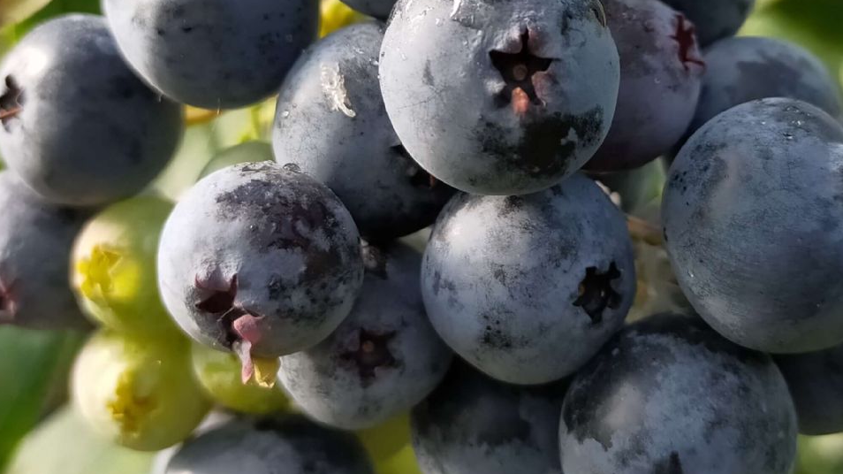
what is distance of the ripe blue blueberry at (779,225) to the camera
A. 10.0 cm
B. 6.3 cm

A

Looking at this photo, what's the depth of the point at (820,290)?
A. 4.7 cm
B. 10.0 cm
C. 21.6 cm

B

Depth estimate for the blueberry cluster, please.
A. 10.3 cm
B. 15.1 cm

A

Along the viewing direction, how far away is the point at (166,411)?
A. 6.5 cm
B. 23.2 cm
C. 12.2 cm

C

